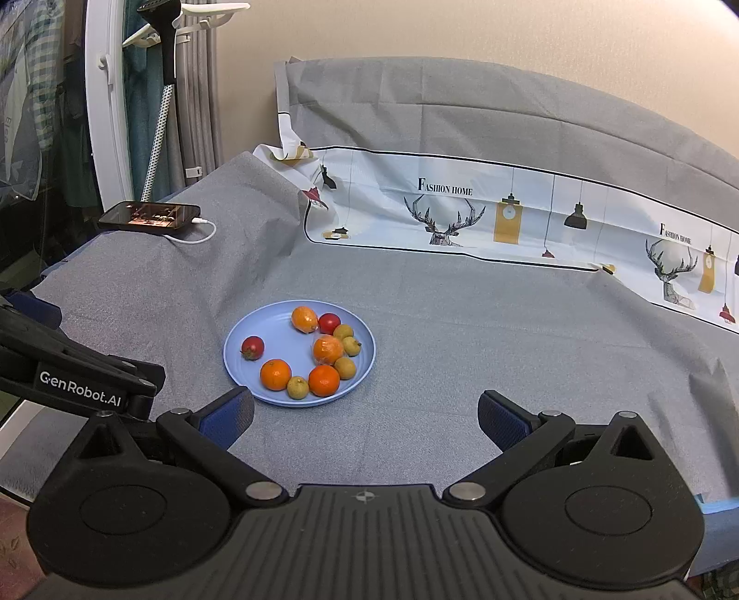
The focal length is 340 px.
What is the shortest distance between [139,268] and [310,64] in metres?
0.692

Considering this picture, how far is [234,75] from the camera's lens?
2.943 feet

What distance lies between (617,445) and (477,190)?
0.747 metres

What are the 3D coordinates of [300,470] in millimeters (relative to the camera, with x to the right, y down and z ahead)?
(-69, 166, 325)

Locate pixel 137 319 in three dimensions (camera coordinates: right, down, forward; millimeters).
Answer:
(-265, 12, 334)

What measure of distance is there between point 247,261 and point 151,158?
0.508 metres

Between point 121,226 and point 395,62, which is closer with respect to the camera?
point 121,226

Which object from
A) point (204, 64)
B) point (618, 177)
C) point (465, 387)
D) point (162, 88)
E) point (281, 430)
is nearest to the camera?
point (281, 430)

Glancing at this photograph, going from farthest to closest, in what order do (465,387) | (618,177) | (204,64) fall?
(204,64), (618,177), (465,387)

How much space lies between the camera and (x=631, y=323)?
1.715 feet

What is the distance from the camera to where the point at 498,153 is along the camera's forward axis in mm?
676

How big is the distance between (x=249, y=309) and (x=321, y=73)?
0.622m

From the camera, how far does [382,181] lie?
0.766 meters

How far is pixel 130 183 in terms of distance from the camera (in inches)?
35.98

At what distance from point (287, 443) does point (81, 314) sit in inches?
10.81

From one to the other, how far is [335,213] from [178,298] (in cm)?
48.8

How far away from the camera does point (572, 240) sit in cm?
70.1

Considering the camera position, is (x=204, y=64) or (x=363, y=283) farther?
(x=204, y=64)

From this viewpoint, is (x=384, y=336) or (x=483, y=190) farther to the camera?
(x=483, y=190)

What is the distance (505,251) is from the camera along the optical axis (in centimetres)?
71.8

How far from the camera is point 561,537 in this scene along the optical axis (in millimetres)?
39

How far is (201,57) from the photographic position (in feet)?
2.547

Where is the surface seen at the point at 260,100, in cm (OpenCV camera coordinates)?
(-34.7, -67.4, 93.2)
